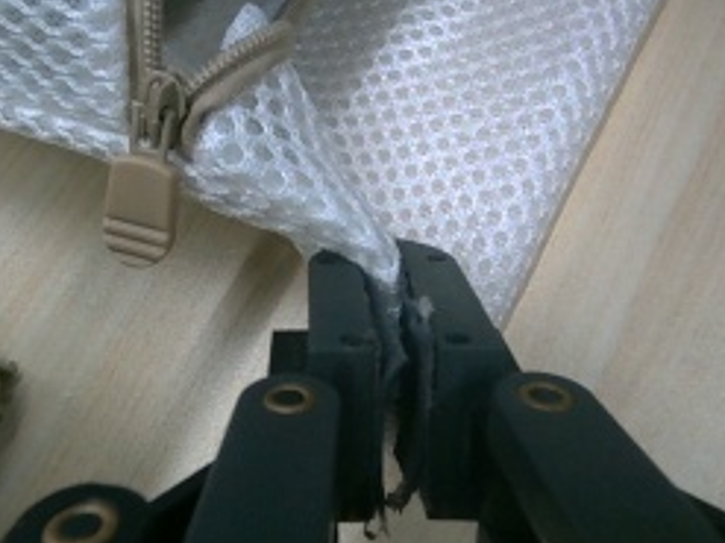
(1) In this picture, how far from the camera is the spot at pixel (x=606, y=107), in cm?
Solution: 12.2cm
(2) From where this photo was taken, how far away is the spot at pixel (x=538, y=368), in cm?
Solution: 11.0cm
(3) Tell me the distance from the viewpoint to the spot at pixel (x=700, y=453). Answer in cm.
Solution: 10.6cm
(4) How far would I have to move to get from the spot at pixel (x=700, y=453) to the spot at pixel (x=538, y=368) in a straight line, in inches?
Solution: 1.1in
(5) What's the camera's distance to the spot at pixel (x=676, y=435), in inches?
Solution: 4.2in
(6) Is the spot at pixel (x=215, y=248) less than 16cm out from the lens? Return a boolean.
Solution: True
